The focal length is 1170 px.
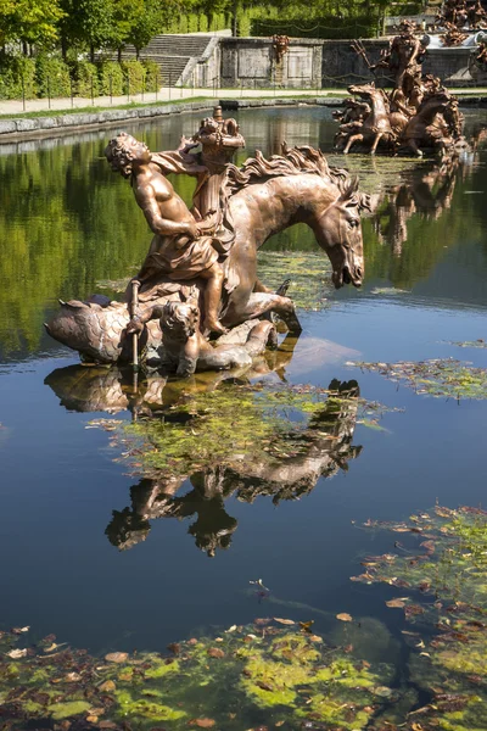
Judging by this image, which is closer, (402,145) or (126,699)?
(126,699)

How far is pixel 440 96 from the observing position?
2983 cm

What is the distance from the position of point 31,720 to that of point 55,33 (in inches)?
1627

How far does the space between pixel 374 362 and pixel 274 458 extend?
279cm

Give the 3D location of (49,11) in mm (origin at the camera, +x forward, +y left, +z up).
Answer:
(37844, 6306, 11486)

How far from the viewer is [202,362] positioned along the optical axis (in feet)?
32.2

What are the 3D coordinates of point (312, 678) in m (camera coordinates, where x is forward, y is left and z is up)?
(5.51, -0.33, -1.48)

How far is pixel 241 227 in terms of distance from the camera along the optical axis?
10211 millimetres

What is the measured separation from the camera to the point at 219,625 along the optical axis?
6.00m

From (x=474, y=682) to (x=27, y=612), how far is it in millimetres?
2324

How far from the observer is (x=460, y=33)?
211 feet

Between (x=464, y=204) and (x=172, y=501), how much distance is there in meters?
15.4

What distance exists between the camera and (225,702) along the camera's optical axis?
5.33 meters

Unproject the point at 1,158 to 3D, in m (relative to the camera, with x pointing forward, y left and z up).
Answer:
(26.84, 5.57, 4.75)

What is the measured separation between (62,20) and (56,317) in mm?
37573

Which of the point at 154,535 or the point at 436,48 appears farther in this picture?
the point at 436,48

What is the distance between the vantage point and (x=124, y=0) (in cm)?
4997

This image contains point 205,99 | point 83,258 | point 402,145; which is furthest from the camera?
point 205,99

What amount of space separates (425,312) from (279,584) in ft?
22.8

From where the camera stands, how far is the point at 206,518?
735 cm

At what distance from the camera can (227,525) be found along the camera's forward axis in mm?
7258

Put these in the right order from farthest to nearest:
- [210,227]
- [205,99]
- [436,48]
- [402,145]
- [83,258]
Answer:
[436,48] > [205,99] > [402,145] > [83,258] > [210,227]

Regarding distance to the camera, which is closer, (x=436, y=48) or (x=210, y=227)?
(x=210, y=227)
